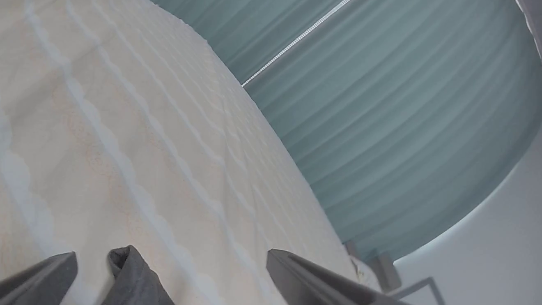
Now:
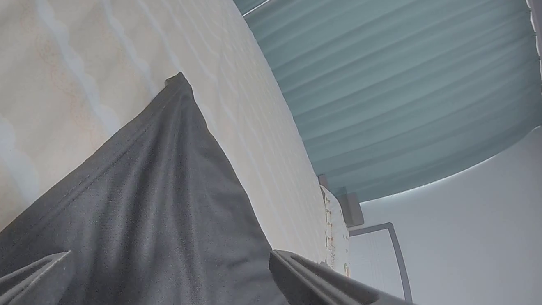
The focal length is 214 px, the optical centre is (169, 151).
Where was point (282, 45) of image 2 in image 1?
[289, 108]
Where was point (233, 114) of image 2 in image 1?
[251, 249]
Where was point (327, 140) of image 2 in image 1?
[350, 203]
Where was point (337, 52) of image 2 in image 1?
[348, 107]
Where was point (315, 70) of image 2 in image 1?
[328, 130]
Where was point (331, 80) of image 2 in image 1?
[346, 138]
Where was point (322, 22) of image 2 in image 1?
[327, 79]
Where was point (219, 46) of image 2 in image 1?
[224, 137]
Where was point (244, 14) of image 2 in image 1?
[244, 83]
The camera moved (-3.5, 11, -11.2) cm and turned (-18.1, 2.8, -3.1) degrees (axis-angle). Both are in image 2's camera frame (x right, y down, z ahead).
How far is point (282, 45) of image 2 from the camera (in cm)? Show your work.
Match in image 1: (289, 108)
Lens distortion: too large to triangulate
Depth by eye ≈ 119.7 cm
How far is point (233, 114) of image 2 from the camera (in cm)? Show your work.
Match in image 1: (251, 249)
Lens distortion: too large to triangulate
Depth by eye ≈ 37.6 cm
